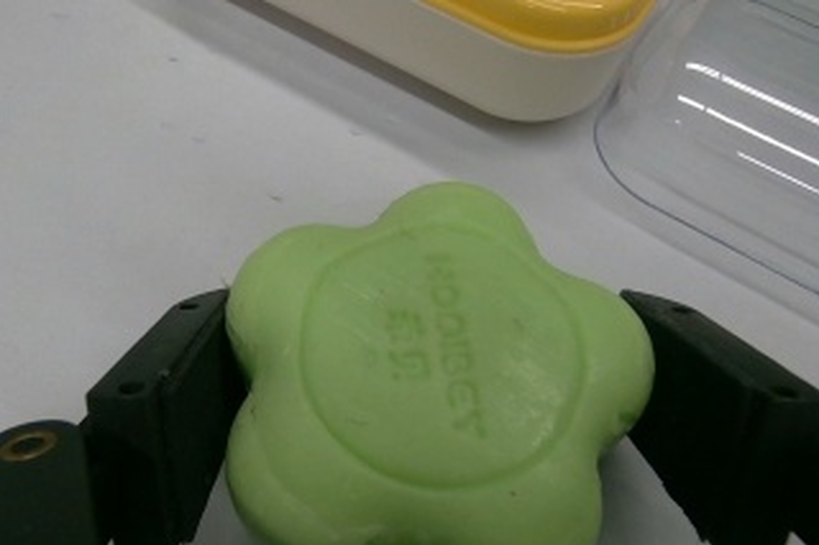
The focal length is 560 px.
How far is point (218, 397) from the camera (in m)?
0.081
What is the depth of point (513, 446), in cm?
6.4
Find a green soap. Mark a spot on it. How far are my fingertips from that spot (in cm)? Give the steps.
Where the fingertips would meet: at (422, 339), depth ≈ 11.2 cm
Green soap: at (449, 364), depth ≈ 6.7 cm
Forward = object depth - fingertip depth = 6.7 - 11.2 = -4.5 cm
Right of the fingertips ≈ 0.0 cm
Down from the fingertips ≈ 0.0 cm
Straight-line distance = √(forward² + right² + down²) = √((-4.5)² + 0.0² + 0.0²) = 4.5 cm
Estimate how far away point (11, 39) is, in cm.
14.5
